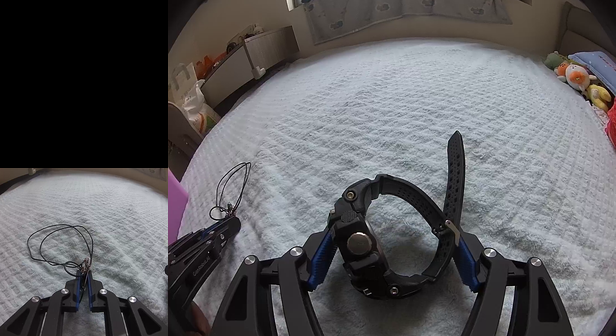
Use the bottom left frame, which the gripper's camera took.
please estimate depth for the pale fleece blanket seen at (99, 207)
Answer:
22.0 centimetres.
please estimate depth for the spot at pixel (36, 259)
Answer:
13.2 centimetres.
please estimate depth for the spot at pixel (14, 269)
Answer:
11.8 centimetres.
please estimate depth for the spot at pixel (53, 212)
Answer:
19.9 centimetres.
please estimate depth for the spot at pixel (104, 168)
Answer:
62.5 centimetres.
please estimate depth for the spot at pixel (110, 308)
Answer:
5.6 centimetres.
